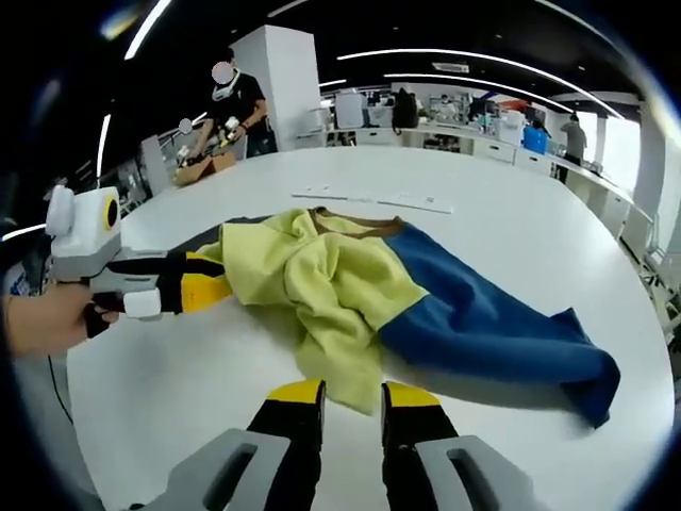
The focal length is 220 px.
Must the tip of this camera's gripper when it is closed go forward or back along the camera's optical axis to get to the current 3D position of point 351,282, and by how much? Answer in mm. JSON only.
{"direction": "forward", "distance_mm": 32}

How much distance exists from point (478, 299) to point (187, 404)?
0.805 feet

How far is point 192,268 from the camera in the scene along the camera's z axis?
179mm

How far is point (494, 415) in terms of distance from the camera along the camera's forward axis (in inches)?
3.92

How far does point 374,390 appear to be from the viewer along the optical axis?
126mm

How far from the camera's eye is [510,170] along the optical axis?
0.54 meters

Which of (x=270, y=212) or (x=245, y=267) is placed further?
(x=270, y=212)

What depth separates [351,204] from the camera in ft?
1.14

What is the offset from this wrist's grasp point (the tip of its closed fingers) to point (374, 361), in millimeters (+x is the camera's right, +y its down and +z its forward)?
(5, 0, 11)

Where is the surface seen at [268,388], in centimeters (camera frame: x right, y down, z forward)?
(-5.5, 7.6, 13.3)

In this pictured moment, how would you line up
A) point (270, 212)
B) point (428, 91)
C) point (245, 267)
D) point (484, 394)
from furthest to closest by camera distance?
point (428, 91)
point (270, 212)
point (245, 267)
point (484, 394)

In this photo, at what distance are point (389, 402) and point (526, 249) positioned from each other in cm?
26.6

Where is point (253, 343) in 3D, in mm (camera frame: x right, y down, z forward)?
(-75, 52, 161)

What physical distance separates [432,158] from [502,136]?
1.65 meters

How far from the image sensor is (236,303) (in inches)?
7.81

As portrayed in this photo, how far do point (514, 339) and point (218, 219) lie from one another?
48.3cm

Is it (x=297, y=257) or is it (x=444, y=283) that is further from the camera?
(x=444, y=283)

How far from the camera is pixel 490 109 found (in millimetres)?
3394

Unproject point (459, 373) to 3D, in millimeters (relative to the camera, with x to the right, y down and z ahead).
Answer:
(71, 62, 123)

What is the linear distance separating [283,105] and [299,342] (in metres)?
2.89

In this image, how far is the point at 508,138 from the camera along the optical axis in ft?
4.55

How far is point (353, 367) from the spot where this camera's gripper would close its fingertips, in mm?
10

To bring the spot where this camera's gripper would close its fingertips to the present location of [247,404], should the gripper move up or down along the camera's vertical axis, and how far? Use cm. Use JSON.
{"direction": "down", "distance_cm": 3.0}

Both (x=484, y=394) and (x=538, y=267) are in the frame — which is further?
(x=538, y=267)

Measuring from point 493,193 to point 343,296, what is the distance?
1.343 ft

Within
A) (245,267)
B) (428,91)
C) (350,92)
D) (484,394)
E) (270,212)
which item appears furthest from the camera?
(428,91)

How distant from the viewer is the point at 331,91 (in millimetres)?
4567
